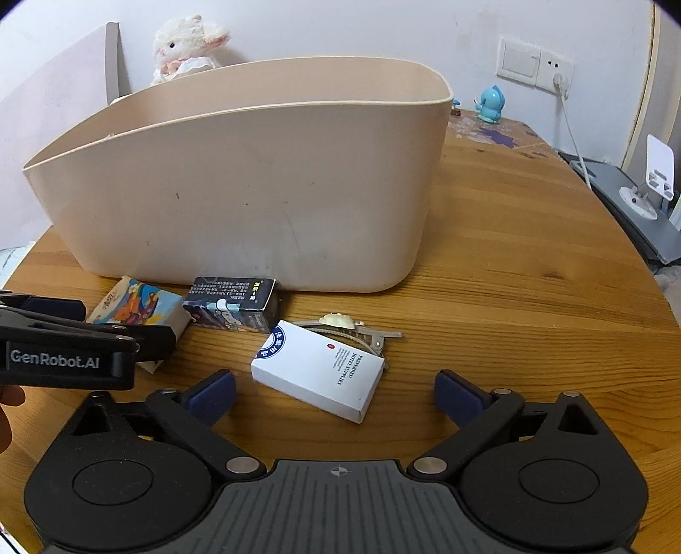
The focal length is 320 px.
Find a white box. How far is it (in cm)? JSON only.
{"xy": [317, 375], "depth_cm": 14.4}
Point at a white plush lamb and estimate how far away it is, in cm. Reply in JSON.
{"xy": [187, 47], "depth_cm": 36.5}
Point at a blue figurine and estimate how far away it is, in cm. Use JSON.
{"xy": [490, 105], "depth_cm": 43.4}
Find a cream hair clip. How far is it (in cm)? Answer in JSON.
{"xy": [345, 326], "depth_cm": 16.1}
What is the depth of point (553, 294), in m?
0.195
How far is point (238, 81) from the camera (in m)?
0.247
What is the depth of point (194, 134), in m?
0.104
